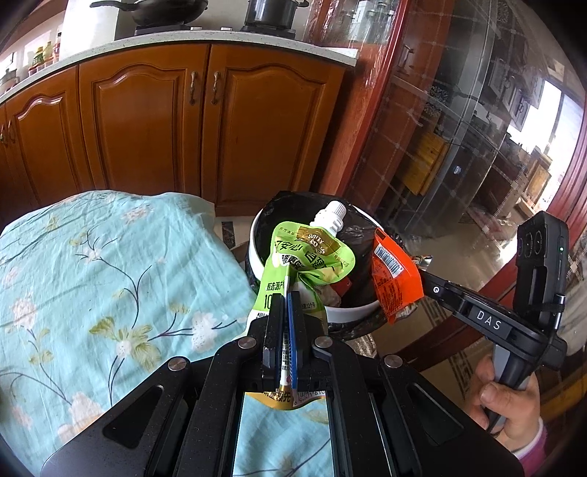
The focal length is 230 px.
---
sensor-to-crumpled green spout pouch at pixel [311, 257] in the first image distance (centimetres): 13.2
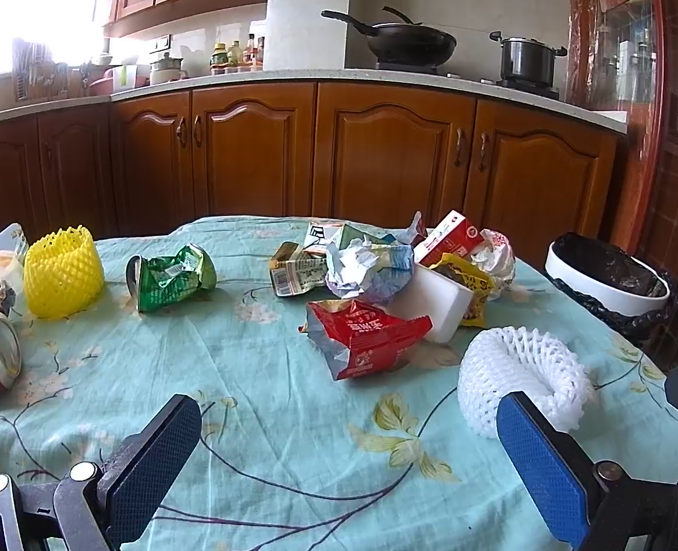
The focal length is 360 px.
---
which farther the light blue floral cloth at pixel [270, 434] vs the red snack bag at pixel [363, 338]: red snack bag
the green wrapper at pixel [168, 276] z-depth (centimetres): 31.0
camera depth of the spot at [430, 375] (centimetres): 24.1
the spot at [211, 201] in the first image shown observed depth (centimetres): 86.2
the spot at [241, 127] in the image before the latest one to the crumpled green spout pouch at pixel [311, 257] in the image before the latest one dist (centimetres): 68.9
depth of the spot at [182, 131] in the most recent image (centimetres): 109.5
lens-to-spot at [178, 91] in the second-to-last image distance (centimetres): 52.4
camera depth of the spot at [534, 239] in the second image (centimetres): 95.5
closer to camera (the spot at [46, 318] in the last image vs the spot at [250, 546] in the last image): spot at [250, 546] in the last image
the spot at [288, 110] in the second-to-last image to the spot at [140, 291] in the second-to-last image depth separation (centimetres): 46.4
